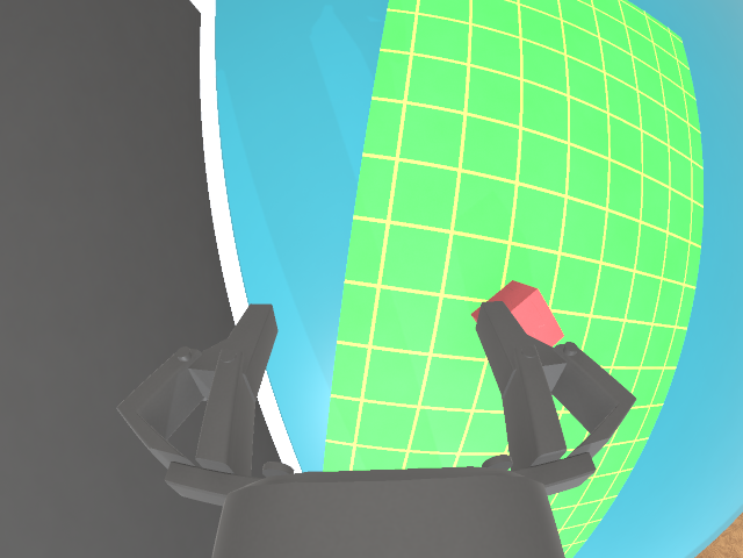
Operator: Measure the gap from the fingertips to the cube. Give it in meters.
Robot: 0.089 metres
Operator: Measure the gap from the fingertips to the spot at pixel (649,272). Give it in meters.
Robot: 0.224 metres
Operator: Measure the gap from the fingertips to the spot at pixel (460,200). Give it in meters.
Robot: 0.103 metres
Operator: Measure the gap from the fingertips to the spot at pixel (539,93). Give it in meters.
Robot: 0.184 metres
